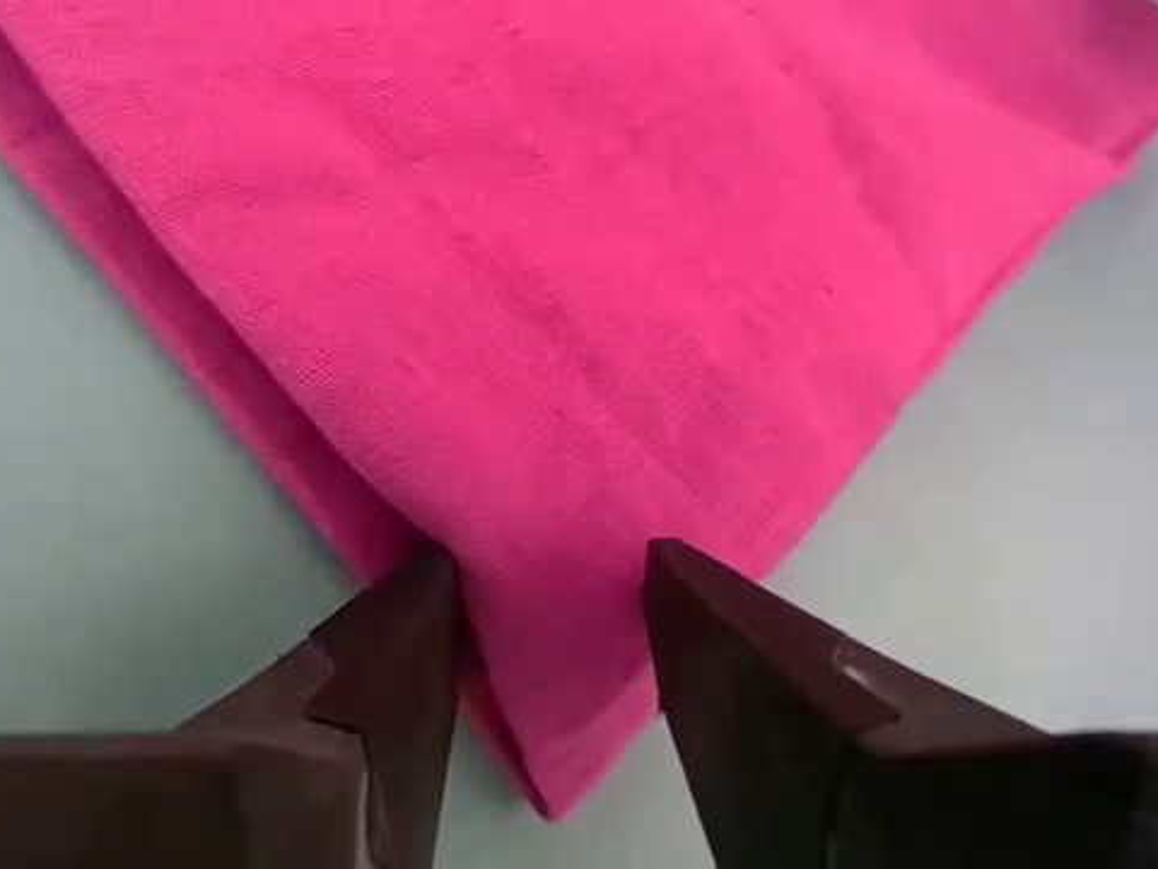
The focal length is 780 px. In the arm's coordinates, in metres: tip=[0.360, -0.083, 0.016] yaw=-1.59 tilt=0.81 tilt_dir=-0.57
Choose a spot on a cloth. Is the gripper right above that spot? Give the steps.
Cloth: at (558, 257)
Where the gripper would land: (508, 585)
Gap right in the picture ≈ 0.008 m
Gap up in the picture ≈ 0.056 m
Picture right, in the arm's axes = (cos(yaw), sin(yaw)) = (cos(-1.59), sin(-1.59)) = (-0.019, -1.000)
Picture up, in the arm's axes = (-sin(yaw), cos(yaw)) = (1.000, -0.019)
Move = gap right × picture right + gap up × picture up = 0.008 × (-0.019, -1.000) + 0.056 × (1.000, -0.019) = (0.056, -0.009) m
Target = tip + move = (0.360, -0.083) + (0.056, -0.009) = (0.416, -0.092) m
Distance to move = √(0.056² + (-0.009)²) = 0.057 m
Lined up (within 0.02 m)? 0.057 ≥ 0.02, so no
